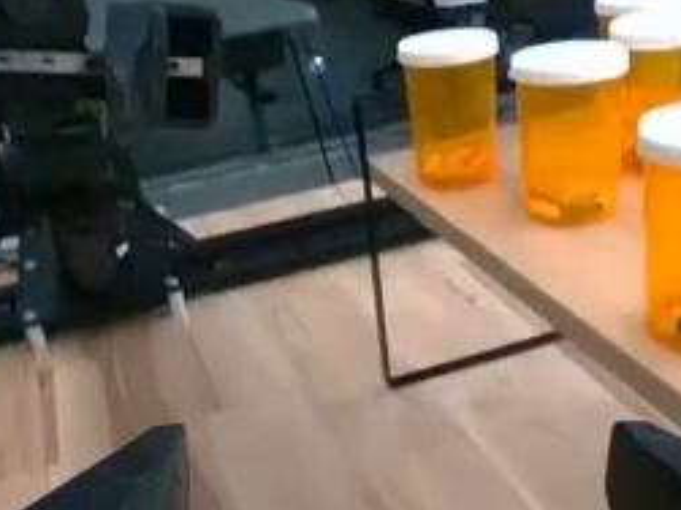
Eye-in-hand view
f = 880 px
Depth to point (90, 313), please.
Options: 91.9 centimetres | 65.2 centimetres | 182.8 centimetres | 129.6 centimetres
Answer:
65.2 centimetres
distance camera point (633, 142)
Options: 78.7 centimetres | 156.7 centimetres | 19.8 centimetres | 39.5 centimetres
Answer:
39.5 centimetres
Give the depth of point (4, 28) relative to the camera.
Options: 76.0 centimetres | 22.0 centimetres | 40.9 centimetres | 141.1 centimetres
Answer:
40.9 centimetres
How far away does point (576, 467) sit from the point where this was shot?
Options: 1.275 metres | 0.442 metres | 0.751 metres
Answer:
0.442 metres
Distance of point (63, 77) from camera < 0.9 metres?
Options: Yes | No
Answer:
Yes
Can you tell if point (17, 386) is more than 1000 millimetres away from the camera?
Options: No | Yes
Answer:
No
